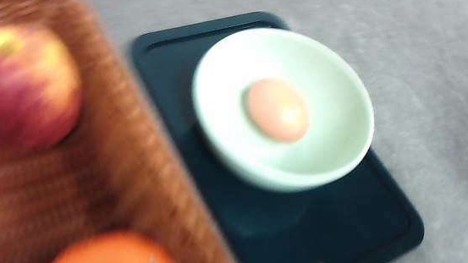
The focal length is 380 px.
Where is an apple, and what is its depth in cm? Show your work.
Location: (20, 86)
Opposite edges: (19, 24), (19, 145)
Size in pixels = 145 - 24 = 121 px
Physical size ≈ 7.4 cm
Distance = focal length · physical size / size in pixels = 380 · 7.4 / 121 = 23.2 cm
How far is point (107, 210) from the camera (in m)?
0.267
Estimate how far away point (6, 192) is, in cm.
25.4
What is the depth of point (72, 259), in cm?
19.6
